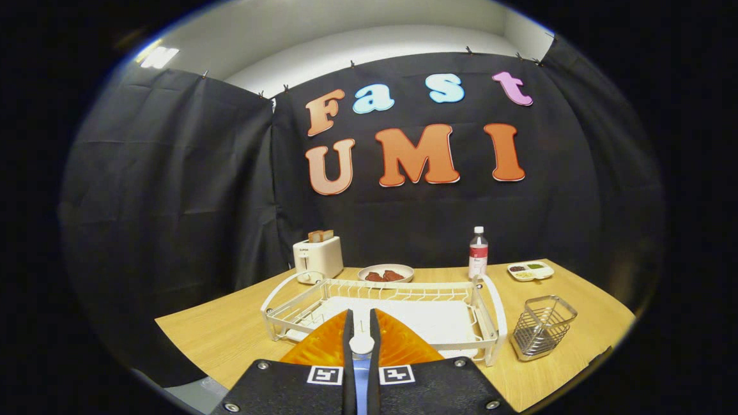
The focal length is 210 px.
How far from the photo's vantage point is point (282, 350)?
26.8 cm

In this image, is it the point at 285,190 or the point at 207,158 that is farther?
the point at 285,190

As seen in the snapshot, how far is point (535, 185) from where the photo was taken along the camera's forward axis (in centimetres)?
67.5

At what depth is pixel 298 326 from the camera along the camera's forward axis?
0.27 metres

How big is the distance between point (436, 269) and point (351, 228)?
453 mm

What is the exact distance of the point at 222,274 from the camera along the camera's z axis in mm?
783

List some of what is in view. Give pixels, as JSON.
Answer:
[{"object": "spoon", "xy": [361, 345]}, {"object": "orange plate", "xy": [402, 344]}, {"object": "dish rack", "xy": [488, 306]}]

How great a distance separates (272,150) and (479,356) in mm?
1425

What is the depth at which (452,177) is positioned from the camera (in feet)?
2.70

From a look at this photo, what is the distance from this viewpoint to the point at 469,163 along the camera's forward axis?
2.608 feet

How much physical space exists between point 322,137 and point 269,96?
804mm

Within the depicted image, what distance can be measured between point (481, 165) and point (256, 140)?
1213 mm

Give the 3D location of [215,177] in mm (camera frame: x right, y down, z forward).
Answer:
(-758, -191, 834)

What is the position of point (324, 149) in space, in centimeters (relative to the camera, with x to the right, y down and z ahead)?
(-23.3, -36.1, 107.4)

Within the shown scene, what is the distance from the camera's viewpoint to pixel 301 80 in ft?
3.93

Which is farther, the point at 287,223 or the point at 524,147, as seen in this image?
the point at 287,223

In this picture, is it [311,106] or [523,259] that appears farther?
[311,106]

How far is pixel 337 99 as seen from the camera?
106.6cm
